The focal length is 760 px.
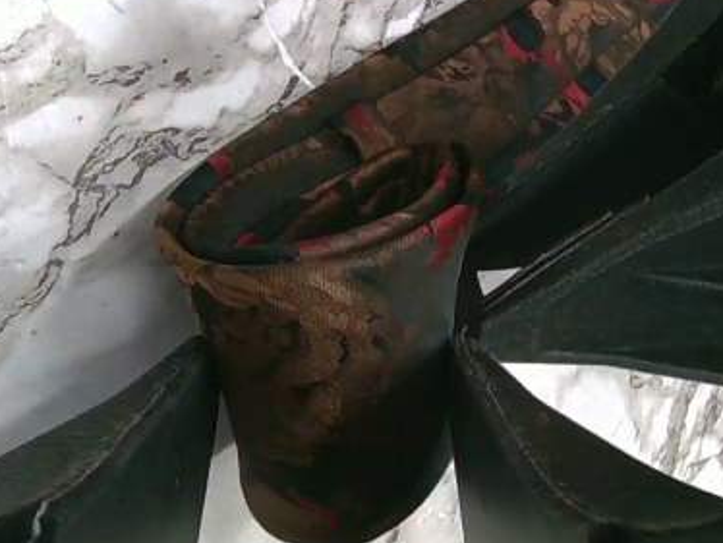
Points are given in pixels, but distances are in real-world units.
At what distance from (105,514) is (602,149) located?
0.438ft

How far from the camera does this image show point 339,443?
0.14 metres

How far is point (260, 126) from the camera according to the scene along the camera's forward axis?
0.615 ft

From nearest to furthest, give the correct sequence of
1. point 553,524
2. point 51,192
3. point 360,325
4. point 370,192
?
point 553,524 < point 360,325 < point 51,192 < point 370,192

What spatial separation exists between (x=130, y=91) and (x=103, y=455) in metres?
0.10

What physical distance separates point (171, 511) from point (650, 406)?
0.26m

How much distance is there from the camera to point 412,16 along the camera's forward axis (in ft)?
0.76

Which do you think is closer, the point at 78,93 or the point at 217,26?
the point at 78,93

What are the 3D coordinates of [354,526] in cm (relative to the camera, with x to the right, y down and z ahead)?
(-0.1, 5.0, 15.0)

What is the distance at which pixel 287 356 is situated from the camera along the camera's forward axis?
0.440ft

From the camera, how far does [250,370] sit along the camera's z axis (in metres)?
0.14

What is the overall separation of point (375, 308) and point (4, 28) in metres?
0.09

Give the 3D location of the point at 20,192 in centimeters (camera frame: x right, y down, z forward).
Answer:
(-6.7, -1.6, 14.9)

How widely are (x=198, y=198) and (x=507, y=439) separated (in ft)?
0.31

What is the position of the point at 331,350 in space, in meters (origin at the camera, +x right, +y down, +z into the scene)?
(-0.005, 0.014, 0.133)

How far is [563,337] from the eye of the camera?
0.525 feet

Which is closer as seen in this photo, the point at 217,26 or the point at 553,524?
the point at 553,524

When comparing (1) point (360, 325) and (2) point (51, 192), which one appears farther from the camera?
(2) point (51, 192)

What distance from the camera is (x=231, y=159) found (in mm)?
176

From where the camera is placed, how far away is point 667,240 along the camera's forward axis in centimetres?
14.5

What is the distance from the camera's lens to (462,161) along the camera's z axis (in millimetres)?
163

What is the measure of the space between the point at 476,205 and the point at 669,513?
0.292 ft

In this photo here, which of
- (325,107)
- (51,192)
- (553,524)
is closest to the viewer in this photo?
(553,524)
